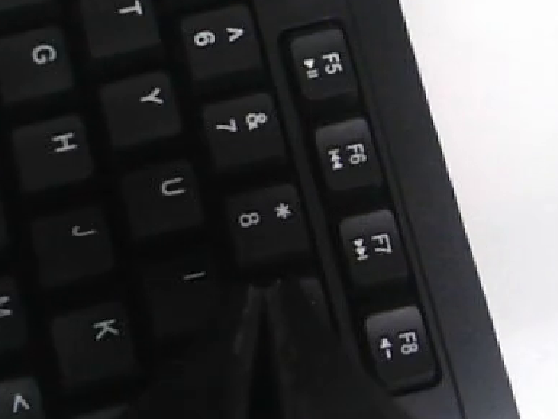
sideways offset of the keyboard at (52,100) from fingertips ... Left by 4.1 centimeters.
the keyboard at (52,100) depth value ... 14.4 centimeters.
Up or down in image to aim the gripper at the keyboard at (52,100) ... Up.
